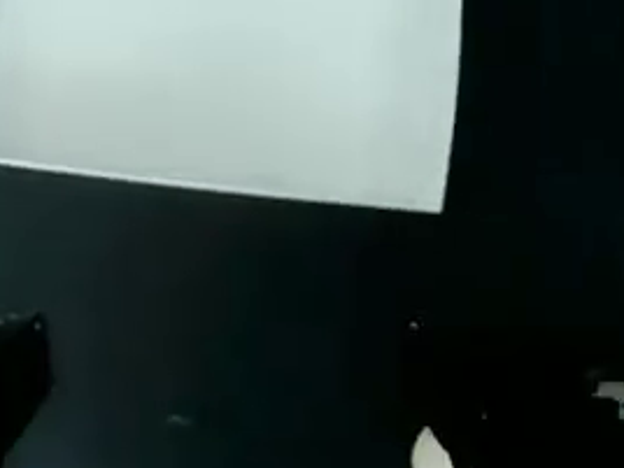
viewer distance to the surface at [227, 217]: 13.9 in
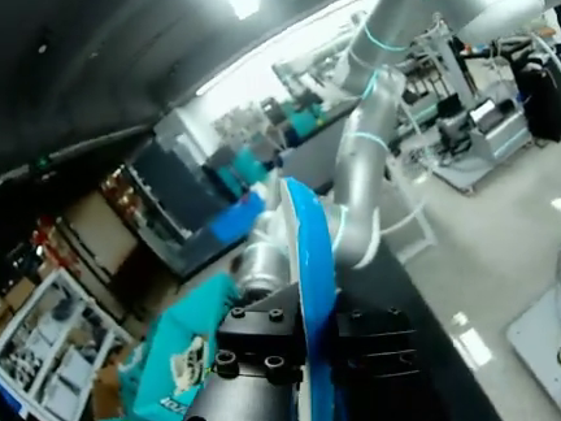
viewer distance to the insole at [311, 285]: 3.6 in
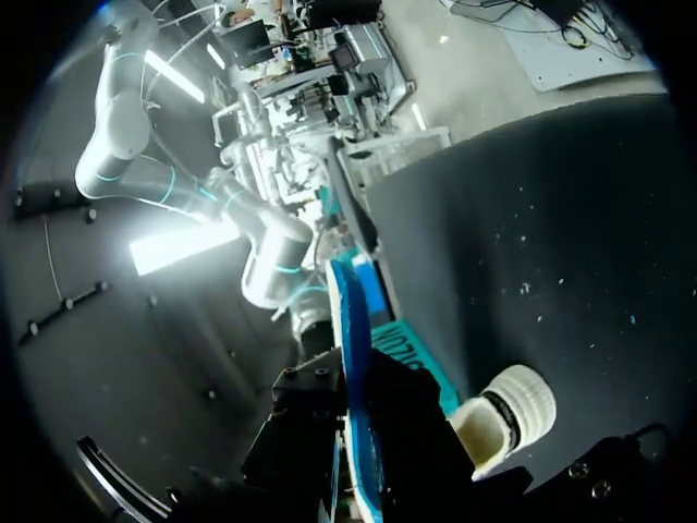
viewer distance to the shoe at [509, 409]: 4.5 in
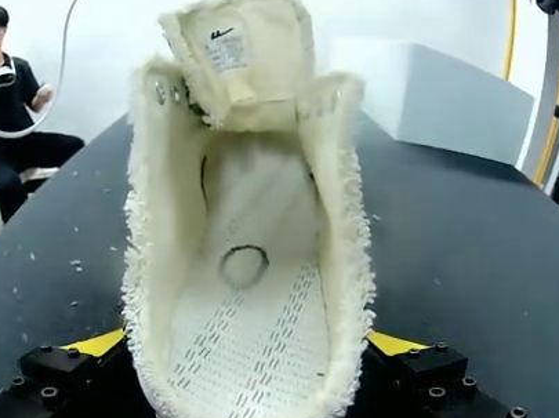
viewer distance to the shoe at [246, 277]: 5.0 in
